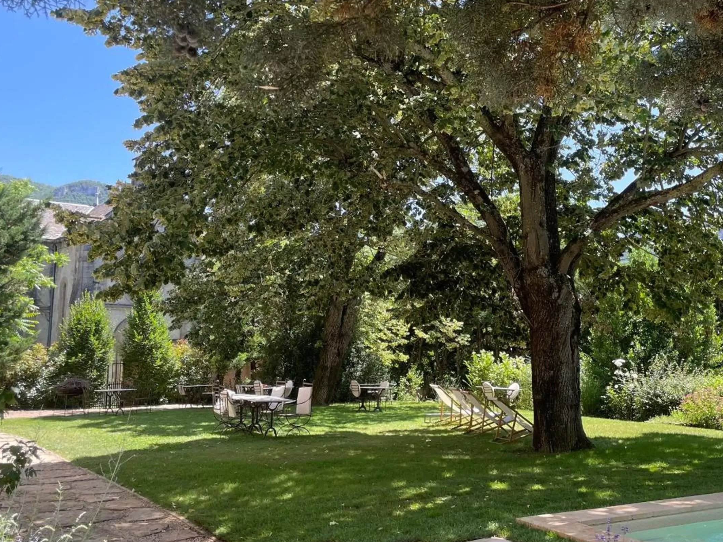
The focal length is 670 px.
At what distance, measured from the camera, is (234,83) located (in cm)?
701

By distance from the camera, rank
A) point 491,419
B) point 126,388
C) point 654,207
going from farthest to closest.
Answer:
point 126,388 → point 491,419 → point 654,207

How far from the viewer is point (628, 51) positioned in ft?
25.5

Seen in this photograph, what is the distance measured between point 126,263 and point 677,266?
7.96 metres

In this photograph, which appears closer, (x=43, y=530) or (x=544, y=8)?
(x=544, y=8)

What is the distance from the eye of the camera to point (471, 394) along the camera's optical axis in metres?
12.5

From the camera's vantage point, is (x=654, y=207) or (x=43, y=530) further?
(x=654, y=207)

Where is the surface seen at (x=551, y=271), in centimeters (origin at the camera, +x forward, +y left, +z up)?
(933, -267, -1)

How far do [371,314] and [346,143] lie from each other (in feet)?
35.9

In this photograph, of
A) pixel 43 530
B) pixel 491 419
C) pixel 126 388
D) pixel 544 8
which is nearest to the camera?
pixel 544 8

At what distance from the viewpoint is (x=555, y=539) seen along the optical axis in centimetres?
474

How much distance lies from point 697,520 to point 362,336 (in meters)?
16.0

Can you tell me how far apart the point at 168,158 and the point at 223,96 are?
1.25 meters

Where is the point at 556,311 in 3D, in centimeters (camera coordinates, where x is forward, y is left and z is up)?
(929, -273, -57)

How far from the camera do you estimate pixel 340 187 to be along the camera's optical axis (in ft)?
30.1

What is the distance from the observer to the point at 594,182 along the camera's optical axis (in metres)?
10.6

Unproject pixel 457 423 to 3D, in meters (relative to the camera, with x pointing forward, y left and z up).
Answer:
(14.18, -2.01, -3.17)

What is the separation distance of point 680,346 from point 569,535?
1328 centimetres

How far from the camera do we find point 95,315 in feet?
71.9

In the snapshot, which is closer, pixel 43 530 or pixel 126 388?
pixel 43 530

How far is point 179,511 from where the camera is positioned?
243 inches

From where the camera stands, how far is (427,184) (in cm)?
1068

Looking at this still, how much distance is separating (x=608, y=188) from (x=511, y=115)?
2771 mm
